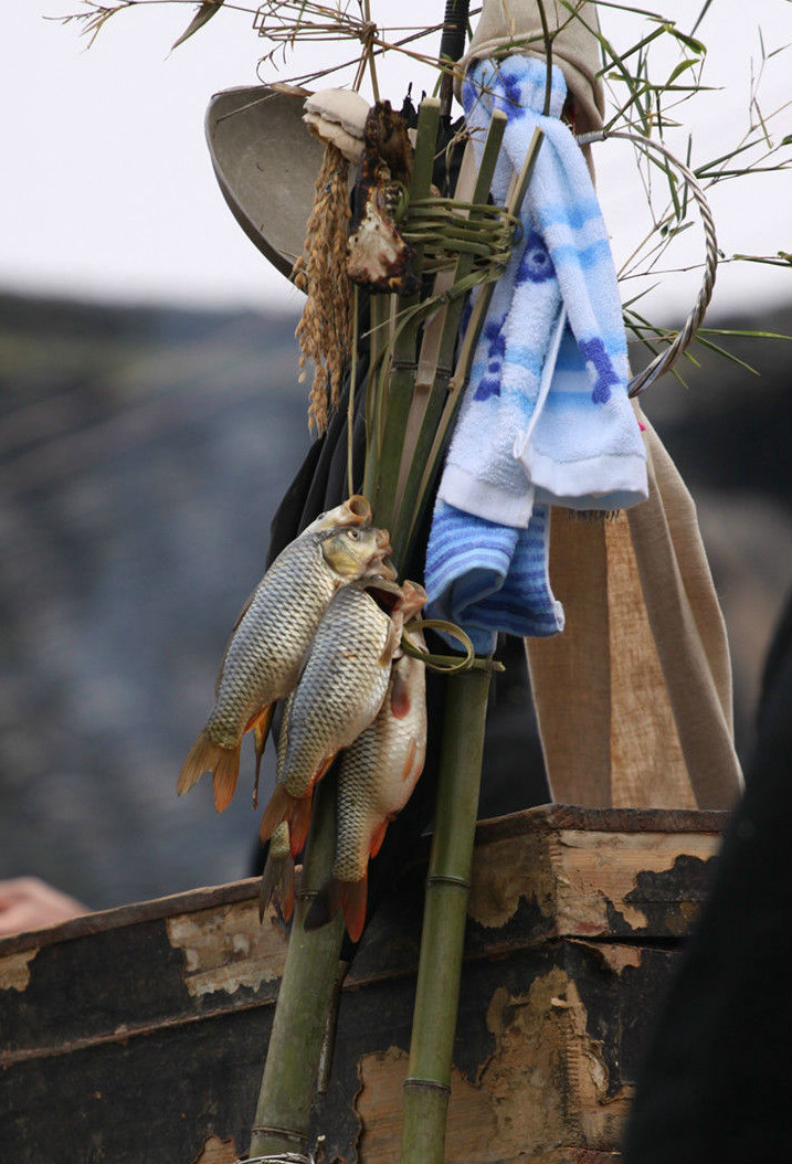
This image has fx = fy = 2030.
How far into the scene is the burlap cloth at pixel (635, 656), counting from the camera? 153 centimetres
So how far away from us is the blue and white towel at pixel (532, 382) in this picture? 122 centimetres
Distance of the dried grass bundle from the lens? 127 centimetres
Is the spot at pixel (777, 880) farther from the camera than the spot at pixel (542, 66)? no
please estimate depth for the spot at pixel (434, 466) 125 centimetres
